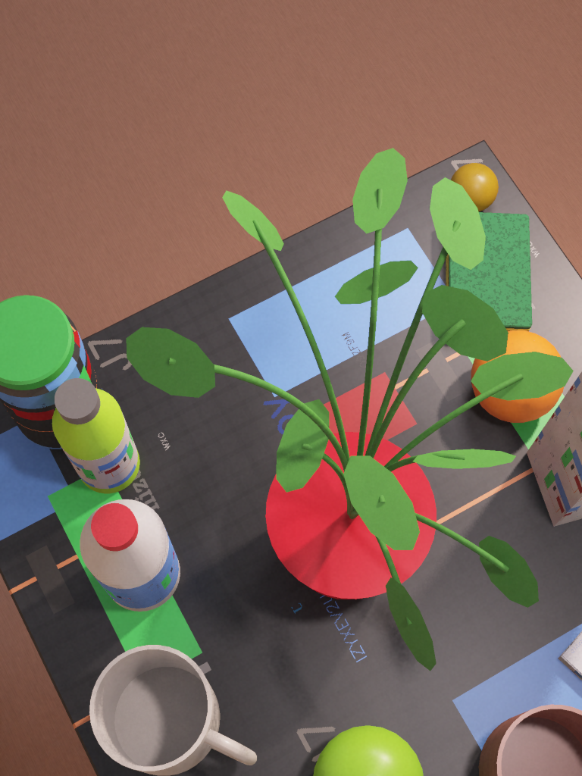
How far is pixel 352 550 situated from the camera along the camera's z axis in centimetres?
83.0

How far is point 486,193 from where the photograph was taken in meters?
1.013

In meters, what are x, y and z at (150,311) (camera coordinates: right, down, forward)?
(-0.121, -0.066, 1.012)

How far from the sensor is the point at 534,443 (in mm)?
942

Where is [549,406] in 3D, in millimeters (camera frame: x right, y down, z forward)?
(207, 15, 938)

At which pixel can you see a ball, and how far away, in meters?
[477,183], 1.010 meters

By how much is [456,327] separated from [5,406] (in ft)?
1.392

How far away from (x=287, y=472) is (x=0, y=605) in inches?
45.05

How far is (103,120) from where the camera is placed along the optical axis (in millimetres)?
2039

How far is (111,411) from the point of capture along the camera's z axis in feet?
2.775

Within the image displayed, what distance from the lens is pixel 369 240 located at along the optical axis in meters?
1.037

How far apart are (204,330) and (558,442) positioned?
12.45 inches

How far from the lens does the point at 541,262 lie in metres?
1.031

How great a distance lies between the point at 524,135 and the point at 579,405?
1.318 metres

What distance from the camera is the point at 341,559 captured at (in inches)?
32.60

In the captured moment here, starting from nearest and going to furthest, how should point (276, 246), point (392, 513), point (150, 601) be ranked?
point (392, 513), point (276, 246), point (150, 601)

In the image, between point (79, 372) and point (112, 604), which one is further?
point (112, 604)

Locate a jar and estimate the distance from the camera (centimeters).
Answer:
(38, 363), 83.1 centimeters

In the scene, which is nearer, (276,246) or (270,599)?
(276,246)
